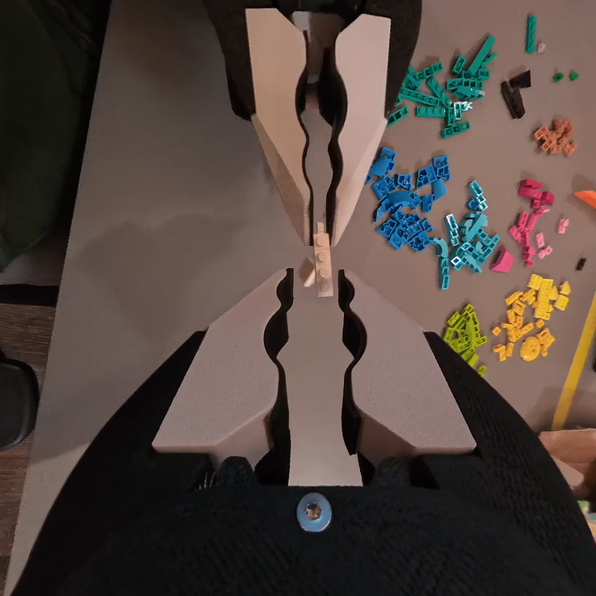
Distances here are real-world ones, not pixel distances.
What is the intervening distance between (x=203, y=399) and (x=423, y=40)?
36.0 cm

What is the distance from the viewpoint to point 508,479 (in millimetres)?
55

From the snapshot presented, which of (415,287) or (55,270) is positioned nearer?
(415,287)

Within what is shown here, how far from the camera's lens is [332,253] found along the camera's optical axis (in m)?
0.289

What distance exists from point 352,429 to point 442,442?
0.067 feet

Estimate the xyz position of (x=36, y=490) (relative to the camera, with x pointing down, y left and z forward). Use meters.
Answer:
(0.154, 0.206, 0.259)

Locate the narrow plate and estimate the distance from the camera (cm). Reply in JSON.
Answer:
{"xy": [321, 257], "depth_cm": 15.4}

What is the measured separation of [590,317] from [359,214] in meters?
0.366

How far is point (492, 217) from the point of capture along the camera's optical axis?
327 mm

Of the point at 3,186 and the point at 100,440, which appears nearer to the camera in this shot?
the point at 100,440

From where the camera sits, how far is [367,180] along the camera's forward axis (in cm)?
28.3

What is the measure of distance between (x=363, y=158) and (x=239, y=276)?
0.520ft

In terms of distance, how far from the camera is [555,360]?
0.384 metres

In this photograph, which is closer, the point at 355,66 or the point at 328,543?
the point at 328,543

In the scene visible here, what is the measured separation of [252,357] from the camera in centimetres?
8.7

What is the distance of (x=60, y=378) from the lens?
0.251m

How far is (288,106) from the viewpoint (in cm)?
13.9

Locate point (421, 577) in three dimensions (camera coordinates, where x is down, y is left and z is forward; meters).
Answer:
(0.039, -0.018, 0.042)
